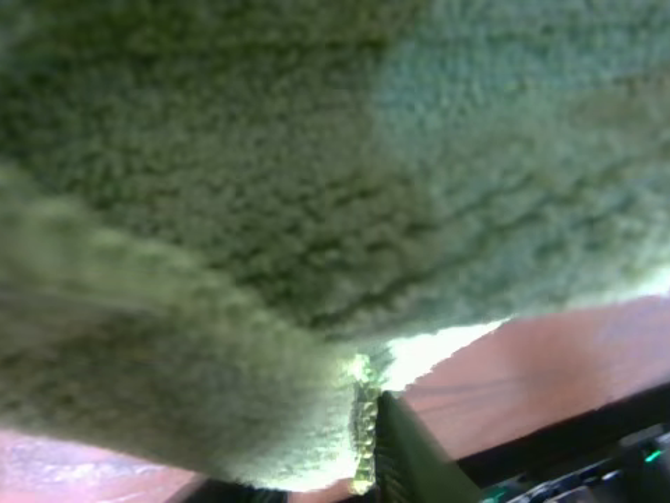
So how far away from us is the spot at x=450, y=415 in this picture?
Estimated at 0.184 metres.
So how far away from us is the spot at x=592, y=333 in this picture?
Estimated at 0.169 metres.
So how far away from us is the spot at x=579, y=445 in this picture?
Estimated at 0.315 metres.
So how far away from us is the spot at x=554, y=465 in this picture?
Estimated at 0.305 metres.
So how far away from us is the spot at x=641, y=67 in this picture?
Estimated at 0.061 metres.
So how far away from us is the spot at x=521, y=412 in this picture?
Estimated at 0.233 metres.
